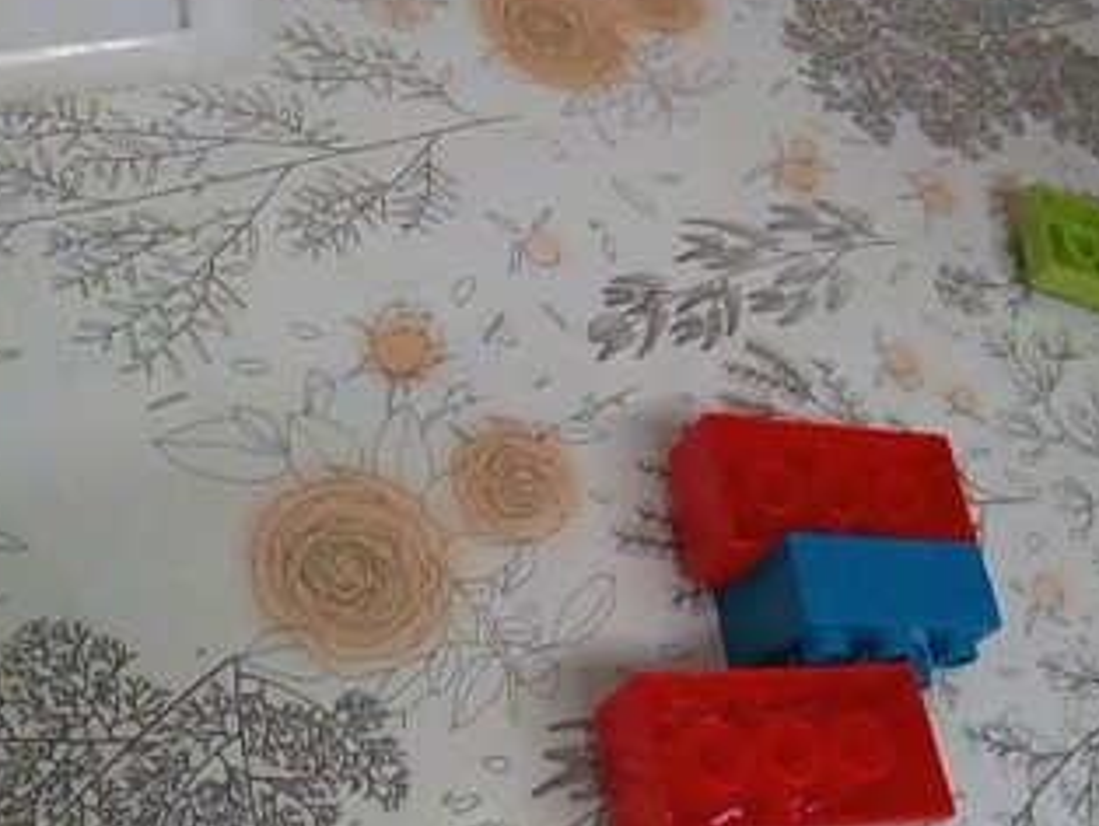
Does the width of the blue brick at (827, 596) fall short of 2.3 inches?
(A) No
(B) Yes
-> (B)
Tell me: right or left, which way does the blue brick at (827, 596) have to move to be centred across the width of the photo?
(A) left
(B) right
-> (A)
